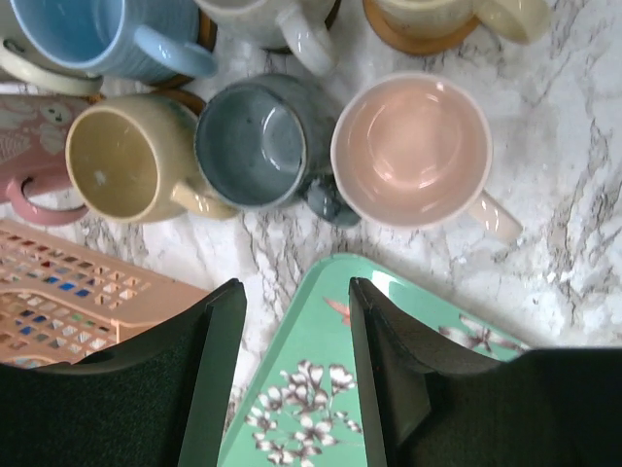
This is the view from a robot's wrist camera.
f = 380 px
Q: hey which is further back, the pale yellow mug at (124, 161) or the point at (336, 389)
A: the point at (336, 389)
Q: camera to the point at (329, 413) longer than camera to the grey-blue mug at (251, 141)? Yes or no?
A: yes
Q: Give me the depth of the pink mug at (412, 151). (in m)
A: 0.289 metres
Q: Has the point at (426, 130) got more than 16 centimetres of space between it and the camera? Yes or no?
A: yes
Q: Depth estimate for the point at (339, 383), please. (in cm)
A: 38.8 centimetres
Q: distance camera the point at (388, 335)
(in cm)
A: 8.8 centimetres
